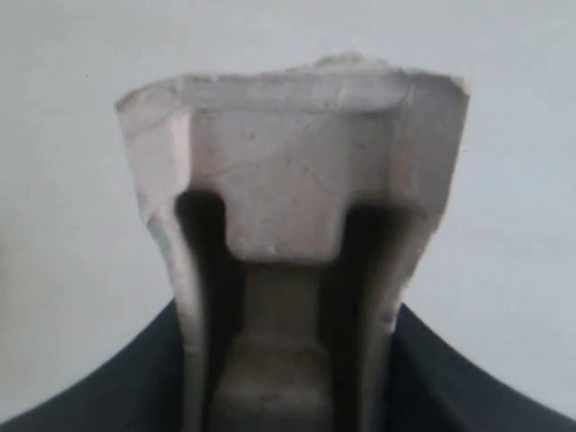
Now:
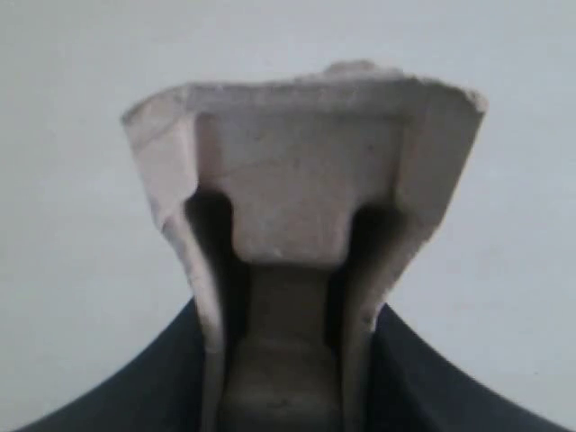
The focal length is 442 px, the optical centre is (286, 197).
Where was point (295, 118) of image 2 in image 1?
moved
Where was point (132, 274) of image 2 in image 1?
hidden
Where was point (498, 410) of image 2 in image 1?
on the gripper
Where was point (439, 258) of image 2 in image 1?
[545, 368]
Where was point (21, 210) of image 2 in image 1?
[158, 277]
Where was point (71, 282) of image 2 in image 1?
hidden
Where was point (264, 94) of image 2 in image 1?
moved
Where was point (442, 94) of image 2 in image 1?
moved
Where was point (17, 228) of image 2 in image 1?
[153, 293]
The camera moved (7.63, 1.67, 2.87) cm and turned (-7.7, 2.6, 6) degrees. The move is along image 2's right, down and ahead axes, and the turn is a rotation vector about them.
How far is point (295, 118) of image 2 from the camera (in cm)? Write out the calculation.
In image 1: it moved, so can't triangulate
Depth by eye ≈ 9.1 cm
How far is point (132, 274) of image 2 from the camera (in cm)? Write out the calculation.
In image 1: hidden, so can't triangulate
Depth by eye ≈ 31.8 cm
